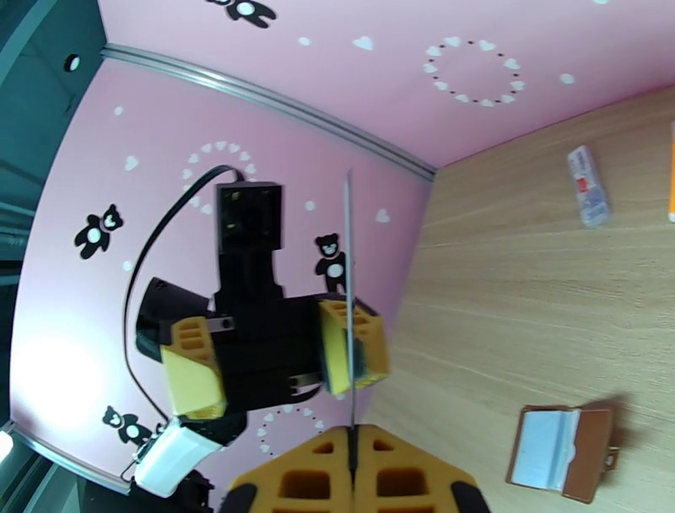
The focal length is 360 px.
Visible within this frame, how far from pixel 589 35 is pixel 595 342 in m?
0.388

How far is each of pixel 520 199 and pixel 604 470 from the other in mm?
441

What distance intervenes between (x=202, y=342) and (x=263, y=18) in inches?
23.00

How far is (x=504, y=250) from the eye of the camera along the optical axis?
1.775ft

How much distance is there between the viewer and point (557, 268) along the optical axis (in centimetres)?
42.6

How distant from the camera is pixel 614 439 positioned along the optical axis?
25.3cm

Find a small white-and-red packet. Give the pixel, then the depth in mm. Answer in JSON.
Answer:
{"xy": [588, 186], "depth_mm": 384}

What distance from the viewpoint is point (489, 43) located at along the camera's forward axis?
403mm

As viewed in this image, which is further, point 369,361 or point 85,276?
point 85,276

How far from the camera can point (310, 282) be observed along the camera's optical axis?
31.73 inches

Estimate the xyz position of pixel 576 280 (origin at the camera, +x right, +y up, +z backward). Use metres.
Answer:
(0.294, -0.020, -0.387)

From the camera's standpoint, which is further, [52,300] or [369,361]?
[52,300]

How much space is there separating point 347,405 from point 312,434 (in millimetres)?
115

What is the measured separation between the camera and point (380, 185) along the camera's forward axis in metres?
0.854

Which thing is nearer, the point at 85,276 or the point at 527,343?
the point at 527,343

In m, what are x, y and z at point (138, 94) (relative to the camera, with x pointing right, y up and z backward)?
(-0.494, 0.401, -0.639)

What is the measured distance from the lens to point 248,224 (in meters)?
0.209

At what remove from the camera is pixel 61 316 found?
598mm
